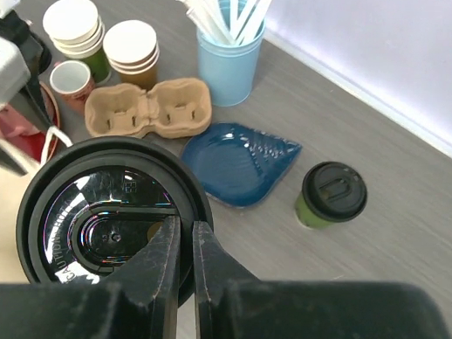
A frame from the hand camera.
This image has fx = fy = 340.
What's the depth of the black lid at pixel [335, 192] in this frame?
I'd estimate 0.463 m.
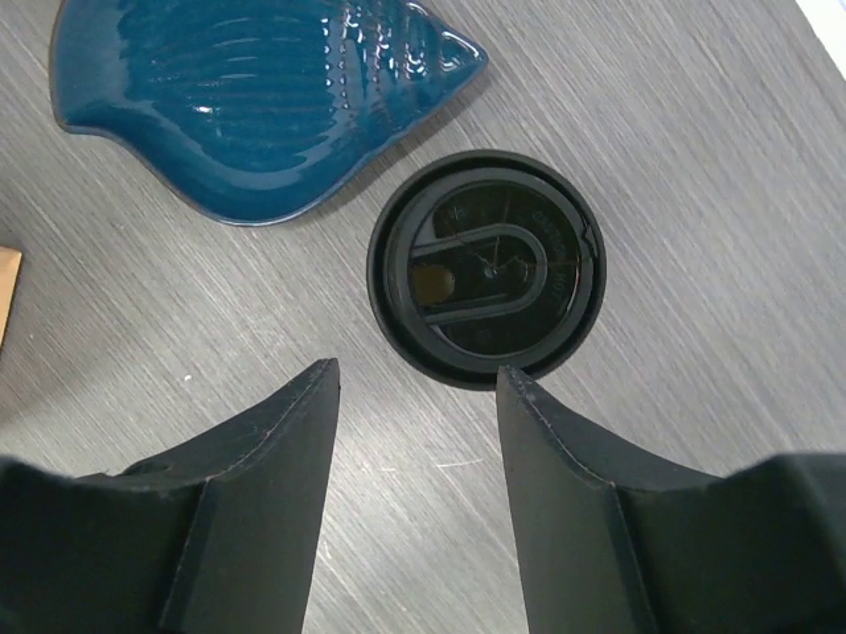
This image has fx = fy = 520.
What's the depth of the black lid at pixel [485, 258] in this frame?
I'd estimate 0.180 m.
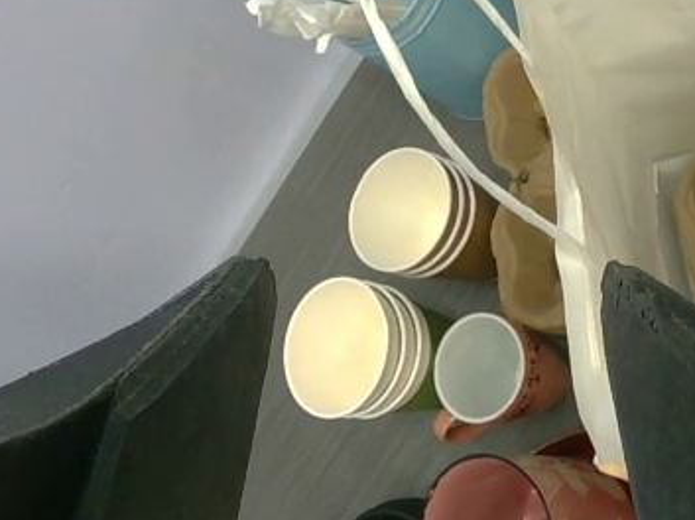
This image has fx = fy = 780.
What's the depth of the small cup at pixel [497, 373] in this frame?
I'd estimate 0.493 m.
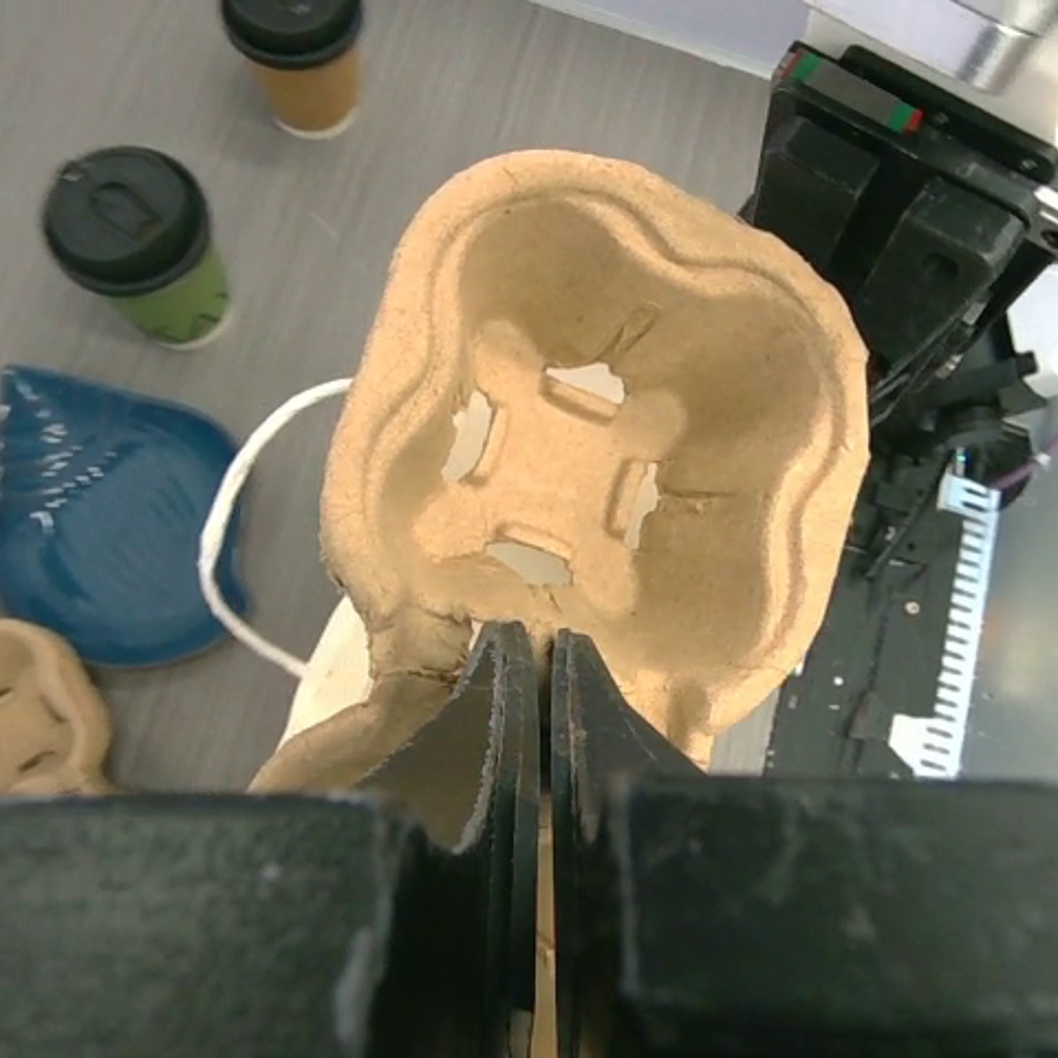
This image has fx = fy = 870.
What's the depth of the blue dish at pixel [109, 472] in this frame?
I'd estimate 0.534 m.
